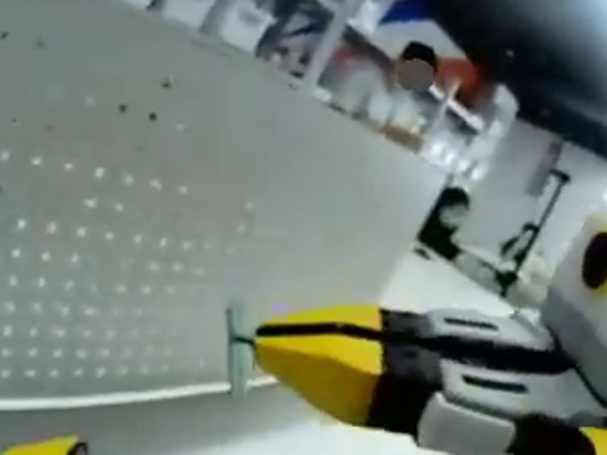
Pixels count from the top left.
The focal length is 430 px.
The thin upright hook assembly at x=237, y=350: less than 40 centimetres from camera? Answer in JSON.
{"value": true}
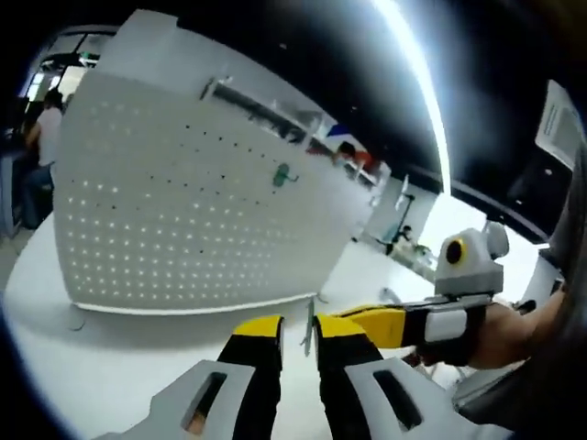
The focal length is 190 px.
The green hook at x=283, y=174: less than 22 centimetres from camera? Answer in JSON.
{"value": false}
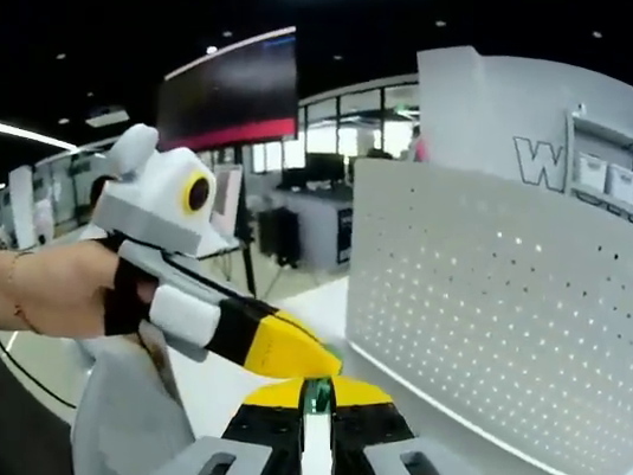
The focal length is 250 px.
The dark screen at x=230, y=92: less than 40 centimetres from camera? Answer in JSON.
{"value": false}
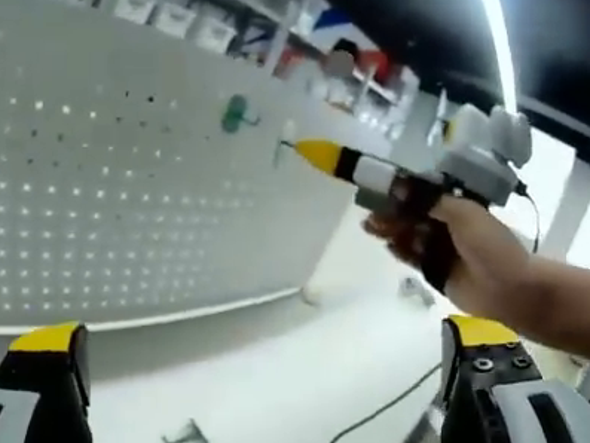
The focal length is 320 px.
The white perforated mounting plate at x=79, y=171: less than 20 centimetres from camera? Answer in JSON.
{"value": false}
